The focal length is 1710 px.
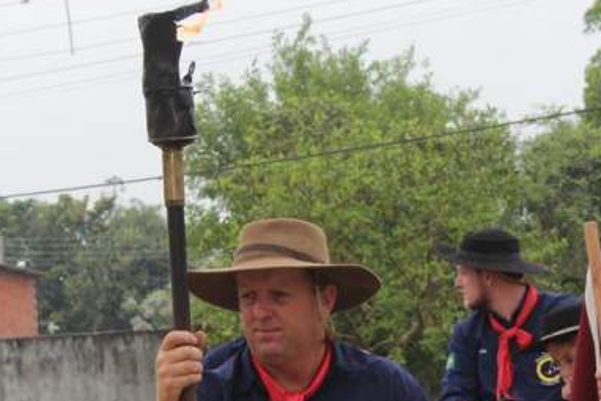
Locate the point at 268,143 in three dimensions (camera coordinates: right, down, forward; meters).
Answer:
(-0.78, -1.37, 41.29)

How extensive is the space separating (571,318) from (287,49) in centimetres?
4923

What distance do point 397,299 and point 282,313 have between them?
2965 centimetres

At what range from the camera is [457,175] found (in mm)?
37573

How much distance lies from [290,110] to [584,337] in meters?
35.8

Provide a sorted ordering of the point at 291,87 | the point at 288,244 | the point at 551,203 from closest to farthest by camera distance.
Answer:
the point at 288,244, the point at 551,203, the point at 291,87

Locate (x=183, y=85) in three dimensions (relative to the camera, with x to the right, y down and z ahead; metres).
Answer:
(-0.28, -0.27, 4.03)

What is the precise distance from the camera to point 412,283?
35.2 m

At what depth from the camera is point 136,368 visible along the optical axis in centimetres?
3974

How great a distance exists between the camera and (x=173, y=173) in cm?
403

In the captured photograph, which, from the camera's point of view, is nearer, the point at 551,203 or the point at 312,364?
the point at 312,364

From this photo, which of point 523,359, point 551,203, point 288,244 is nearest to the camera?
point 288,244

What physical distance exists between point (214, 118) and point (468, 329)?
138 ft

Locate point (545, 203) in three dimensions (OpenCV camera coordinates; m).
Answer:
(6.63, 0.09, 46.31)

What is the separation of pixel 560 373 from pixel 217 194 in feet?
103

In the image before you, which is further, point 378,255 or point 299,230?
point 378,255

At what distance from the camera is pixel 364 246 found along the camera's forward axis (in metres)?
35.5

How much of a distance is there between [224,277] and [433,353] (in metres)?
31.7

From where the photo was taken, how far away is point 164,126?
3.99 metres

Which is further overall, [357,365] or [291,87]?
[291,87]

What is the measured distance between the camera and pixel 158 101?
3992mm

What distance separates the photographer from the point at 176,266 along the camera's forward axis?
13.5 feet

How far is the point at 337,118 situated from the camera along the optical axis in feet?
137
